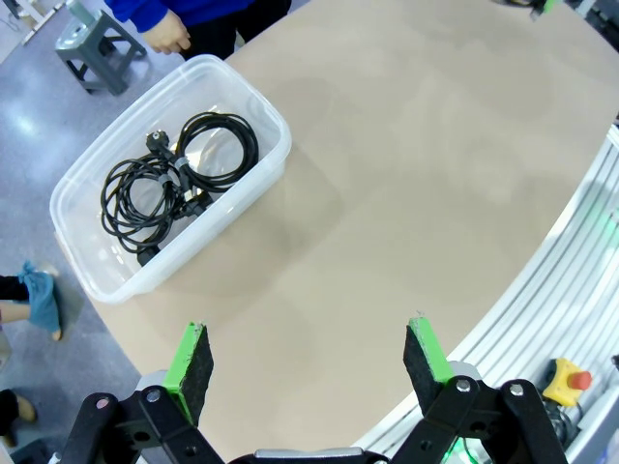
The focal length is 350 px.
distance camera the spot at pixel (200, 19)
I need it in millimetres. 710
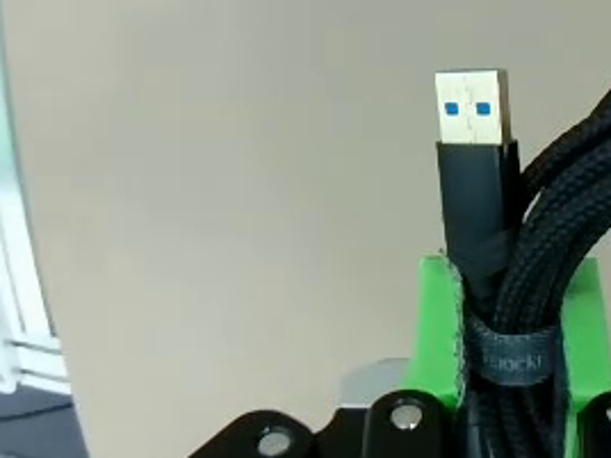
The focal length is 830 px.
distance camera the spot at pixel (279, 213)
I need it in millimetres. 387
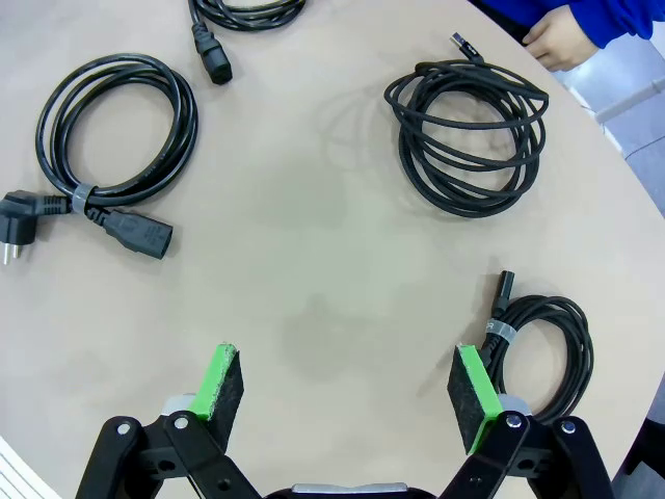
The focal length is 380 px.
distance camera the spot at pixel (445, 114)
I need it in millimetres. 287
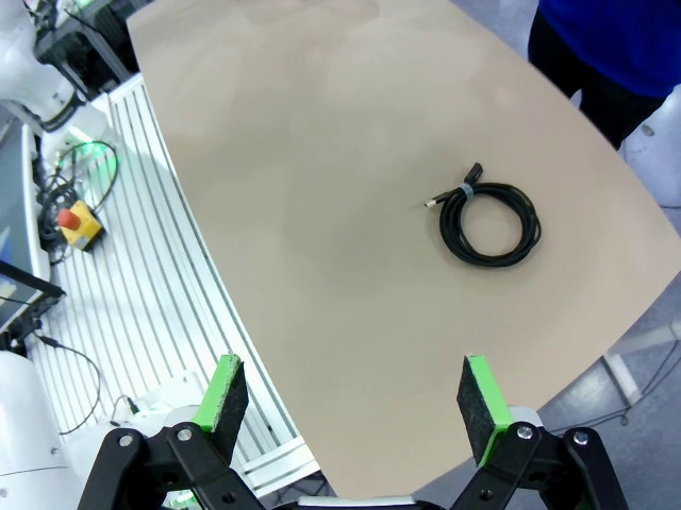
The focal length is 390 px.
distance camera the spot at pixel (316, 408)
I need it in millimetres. 425
